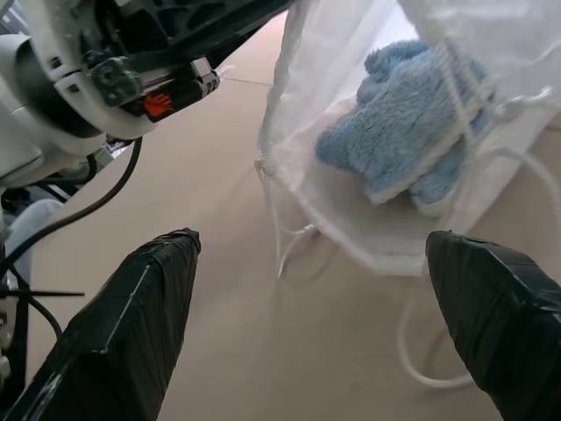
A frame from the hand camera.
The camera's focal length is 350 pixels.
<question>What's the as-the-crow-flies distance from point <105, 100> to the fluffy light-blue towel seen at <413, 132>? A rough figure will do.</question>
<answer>14 cm.</answer>
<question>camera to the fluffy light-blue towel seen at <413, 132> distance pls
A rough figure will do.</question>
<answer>17 cm.</answer>
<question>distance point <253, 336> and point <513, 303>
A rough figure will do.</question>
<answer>17 cm.</answer>
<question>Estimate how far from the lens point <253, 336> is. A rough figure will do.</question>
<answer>21 cm.</answer>
